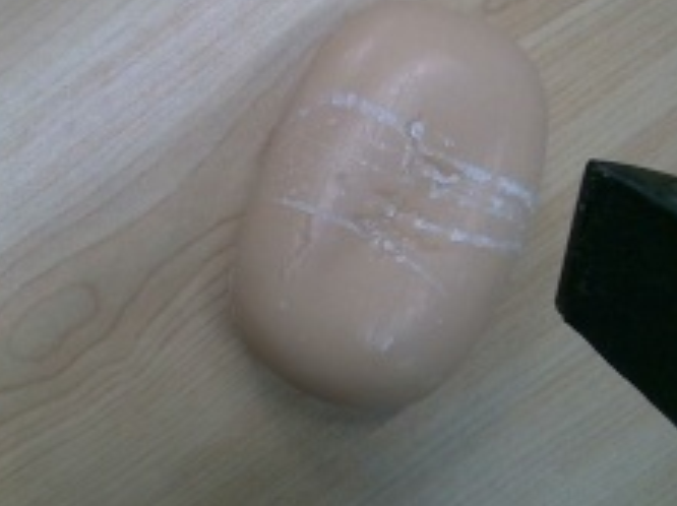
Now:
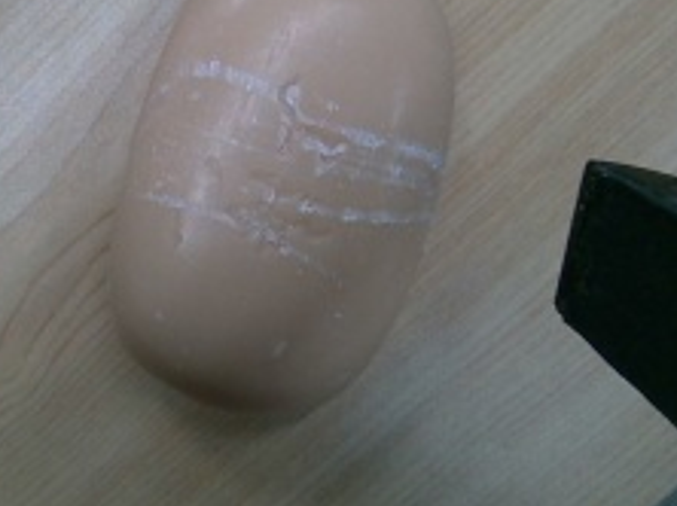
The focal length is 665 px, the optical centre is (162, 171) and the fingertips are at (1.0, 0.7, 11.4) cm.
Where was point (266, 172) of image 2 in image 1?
[389, 190]
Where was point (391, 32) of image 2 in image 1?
[500, 87]
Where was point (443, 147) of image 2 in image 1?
[535, 189]
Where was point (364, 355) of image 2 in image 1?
[455, 362]
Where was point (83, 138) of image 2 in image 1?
[210, 153]
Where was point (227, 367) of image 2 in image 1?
[337, 356]
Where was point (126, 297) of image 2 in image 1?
[252, 286]
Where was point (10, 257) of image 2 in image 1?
[133, 249]
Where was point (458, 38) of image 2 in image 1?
[550, 100]
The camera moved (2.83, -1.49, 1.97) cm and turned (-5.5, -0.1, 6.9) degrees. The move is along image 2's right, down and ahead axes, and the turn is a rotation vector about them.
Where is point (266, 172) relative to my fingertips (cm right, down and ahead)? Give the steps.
Match in image 1: (389, 190)
Lens distortion: small
Corrected for the turn = (389, 190) rotated by (5.5, 0.1, -6.9) degrees = (388, 99)
Shift in x = 388 - 266 = 122 px
Pixels from centre = 388 - 162 = 226 px
Depth = (focal length × move right - pixels from centre × move ahead) / shift = (665 × 2.83 - 226 × 1.97) / 122 = (1881.95 - 445.22) / 122 = 1436.73 / 122 = 11.8 cm
Right of the camera = (x - centre x) × depth / focal length = (266 - 162) × 11.8 / 665 = 1.8 cm
Down from the camera = (y - centre y) × depth / focal length = (172 - 171) × 11.8 / 665 = 0.0 cm
From the fingertips = (right, down, depth) - fingertips = (1.8, 0.0, 11.8) - (1.0, 0.7, 11.4) = (0.8, -0.7, 0.4) cm
Between the fingers? maybe
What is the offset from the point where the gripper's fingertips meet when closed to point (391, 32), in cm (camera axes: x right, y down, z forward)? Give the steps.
Match in image 1: (500, 87)
Lens distortion: small
Corrected for the turn = (500, 87) rotated by (5.5, 0.1, -6.9) degrees = (492, -20)
Shift in x = 492 - 391 = 101 px
Pixels from centre = 492 - 162 = 330 px
Depth = (focal length × move right - pixels from centre × move ahead) / shift = (665 × 2.83 - 330 × 1.97) / 101 = (1881.95 - 650.1) / 101 = 1231.85 / 101 = 12.2 cm
Right of the camera = (x - centre x) × depth / focal length = (391 - 162) × 12.2 / 665 = 4.2 cm
Down from the camera = (y - centre y) × depth / focal length = (32 - 171) × 12.2 / 665 = -2.6 cm
From the fingertips = (right, down, depth) - fingertips = (4.2, -2.6, 12.2) - (1.0, 0.7, 11.4) = (3.2, -3.3, 0.8) cm
Between the fingers? no
